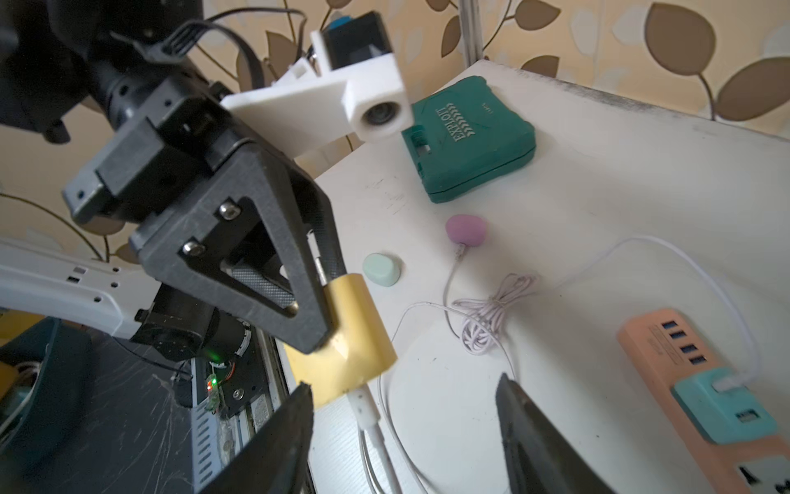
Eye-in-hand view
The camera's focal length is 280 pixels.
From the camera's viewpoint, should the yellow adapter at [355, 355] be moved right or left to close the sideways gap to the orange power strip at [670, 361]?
Right
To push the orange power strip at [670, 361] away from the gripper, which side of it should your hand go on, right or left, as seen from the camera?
Left
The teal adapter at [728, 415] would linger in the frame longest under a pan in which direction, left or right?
Right
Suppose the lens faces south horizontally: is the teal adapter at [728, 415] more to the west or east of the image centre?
West
